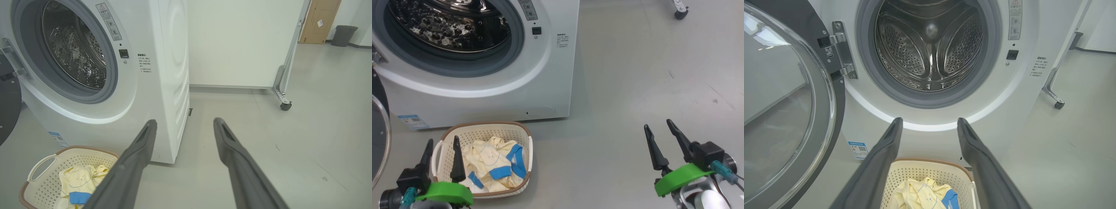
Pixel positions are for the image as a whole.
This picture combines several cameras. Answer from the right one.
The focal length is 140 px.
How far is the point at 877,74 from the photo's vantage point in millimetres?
370

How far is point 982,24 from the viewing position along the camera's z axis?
0.973ft

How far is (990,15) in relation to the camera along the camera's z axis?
27.4cm

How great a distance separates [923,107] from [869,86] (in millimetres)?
160

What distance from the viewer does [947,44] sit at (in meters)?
0.621

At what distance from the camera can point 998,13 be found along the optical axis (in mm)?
274

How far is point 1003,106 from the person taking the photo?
0.378 m

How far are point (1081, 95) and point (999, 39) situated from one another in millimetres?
1314

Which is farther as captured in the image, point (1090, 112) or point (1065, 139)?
point (1090, 112)

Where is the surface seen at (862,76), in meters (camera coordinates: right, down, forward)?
(-0.174, -0.065, 0.376)

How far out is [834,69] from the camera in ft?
1.011

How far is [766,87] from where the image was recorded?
19.8 centimetres

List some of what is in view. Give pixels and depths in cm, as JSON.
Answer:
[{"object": "cream basket", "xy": [918, 171], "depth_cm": 48.3}, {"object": "cream-yellow clothes", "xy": [918, 194], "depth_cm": 37.7}, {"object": "castor wheel", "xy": [1059, 104], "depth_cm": 92.4}, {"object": "white washing machine", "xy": [1006, 96], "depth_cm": 36.4}]

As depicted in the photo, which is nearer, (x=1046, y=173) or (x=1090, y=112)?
(x=1046, y=173)

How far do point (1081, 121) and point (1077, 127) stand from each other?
0.088 m

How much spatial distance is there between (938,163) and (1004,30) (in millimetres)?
403

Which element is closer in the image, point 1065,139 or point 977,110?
point 977,110

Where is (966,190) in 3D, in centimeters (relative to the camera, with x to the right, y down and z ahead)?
(10.9, 26.3, 41.6)
